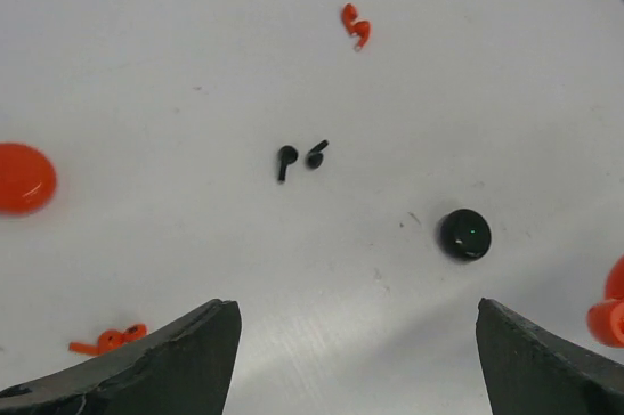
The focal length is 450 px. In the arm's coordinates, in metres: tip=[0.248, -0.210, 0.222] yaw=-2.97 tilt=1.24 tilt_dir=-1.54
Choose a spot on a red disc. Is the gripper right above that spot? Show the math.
Red disc: at (21, 173)
Spot straight below the gripper: (259, 361)
Gap right in the picture: about -0.168 m
Gap up in the picture: about 0.111 m
Picture right, in the arm's axes = (cos(yaw), sin(yaw)) = (cos(-2.97), sin(-2.97)) = (-0.985, -0.171)
Picture up, in the arm's axes = (-sin(yaw), cos(yaw)) = (0.171, -0.985)
Move = gap right * picture right + gap up * picture up = -0.168 * (-0.985, -0.171) + 0.111 * (0.171, -0.985) = (0.184, -0.081) m
New position = tip + move = (0.248, -0.210) + (0.184, -0.081) = (0.432, -0.291) m
Distance to move = sqrt(0.184^2 + (-0.081)^2) = 0.201 m
Lined up (within 0.02 m)? 0.201 >= 0.02, so no
